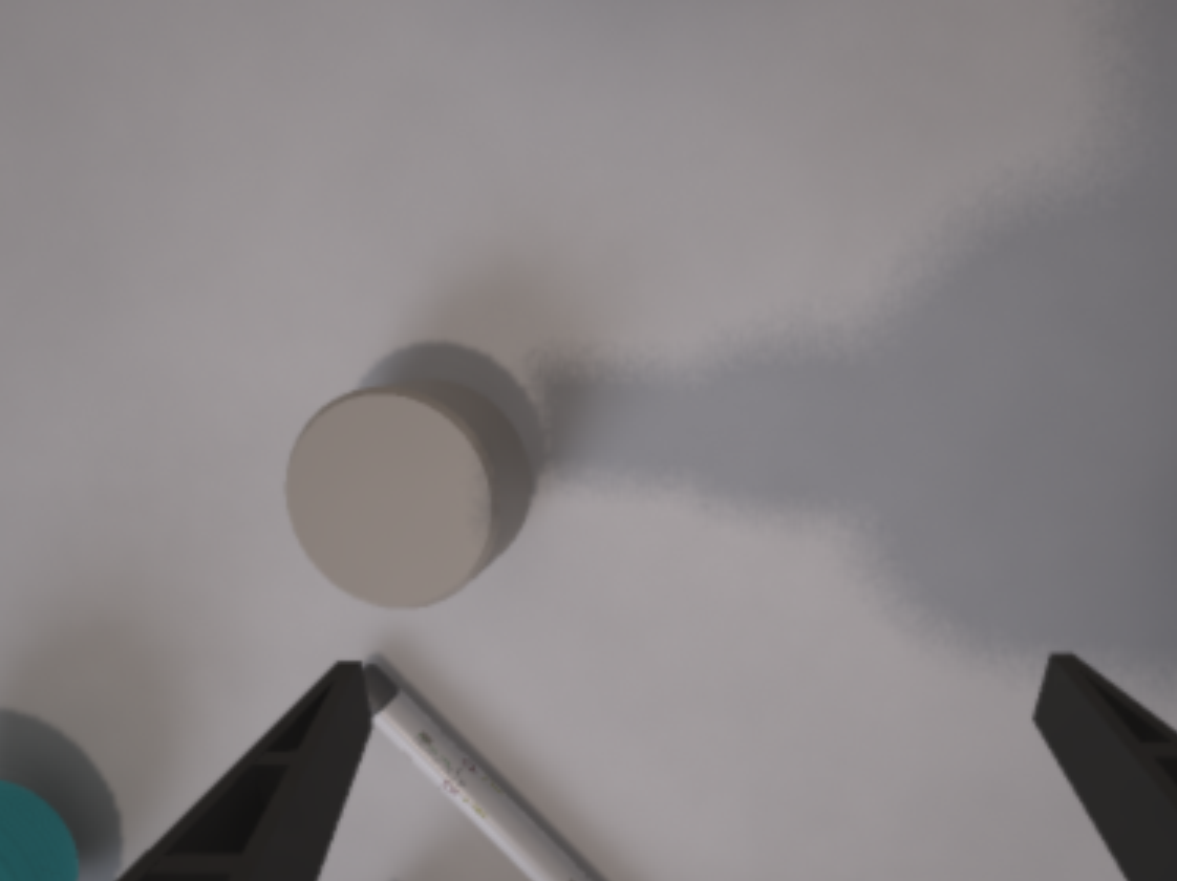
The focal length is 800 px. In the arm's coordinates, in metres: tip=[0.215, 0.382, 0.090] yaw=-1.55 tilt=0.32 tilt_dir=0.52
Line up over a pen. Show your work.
Pen: at (501, 819)
Where the gripper would land: (724, 548)
Gap right in the image ≈ -0.054 m
Gap up in the image ≈ -0.070 m
Image right, in the arm's axes = (cos(yaw), sin(yaw)) = (cos(-1.55), sin(-1.55)) = (0.021, -1.000)
Image up, in the arm's axes = (-sin(yaw), cos(yaw)) = (1.000, 0.021)
Move = gap right × image right + gap up × image up = -0.054 × (0.021, -1.000) + (-0.070) × (1.000, 0.021) = (-0.071, 0.053) m
New position = tip + move = (0.215, 0.382) + (-0.071, 0.053) = (0.144, 0.435) m
Length of the move = √((-0.071)² + 0.053²) = 0.089 m
Lined up already (within 0.02 m)? 0.089 ≥ 0.02, so no
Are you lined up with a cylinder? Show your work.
Cylinder: at (407, 492)
Where the gripper would land: (724, 548)
Gap right in the image ≈ -0.066 m
Gap up in the image ≈ 0.017 m
Image right, in the arm's axes = (cos(yaw), sin(yaw)) = (cos(-1.55), sin(-1.55)) = (0.021, -1.000)
Image up, in the arm's axes = (-sin(yaw), cos(yaw)) = (1.000, 0.021)
Move = gap right × image right + gap up × image up = -0.066 × (0.021, -1.000) + 0.017 × (1.000, 0.021) = (0.016, 0.066) m
New position = tip + move = (0.215, 0.382) + (0.016, 0.066) = (0.231, 0.448) m
Length of the move = √(0.016² + 0.066²) = 0.068 m
Lined up (within 0.02 m)? 0.068 ≥ 0.02, so no
